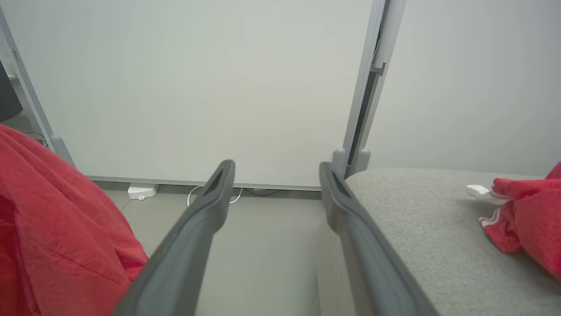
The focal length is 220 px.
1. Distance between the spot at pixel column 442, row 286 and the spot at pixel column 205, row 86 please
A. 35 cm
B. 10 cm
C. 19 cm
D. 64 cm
D
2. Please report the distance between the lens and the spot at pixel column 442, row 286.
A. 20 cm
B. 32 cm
A
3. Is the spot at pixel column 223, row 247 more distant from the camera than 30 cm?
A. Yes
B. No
A
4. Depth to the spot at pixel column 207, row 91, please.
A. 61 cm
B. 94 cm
A
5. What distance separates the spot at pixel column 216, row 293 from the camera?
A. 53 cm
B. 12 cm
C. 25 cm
A
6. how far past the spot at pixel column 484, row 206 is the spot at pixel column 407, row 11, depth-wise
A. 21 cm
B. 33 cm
A
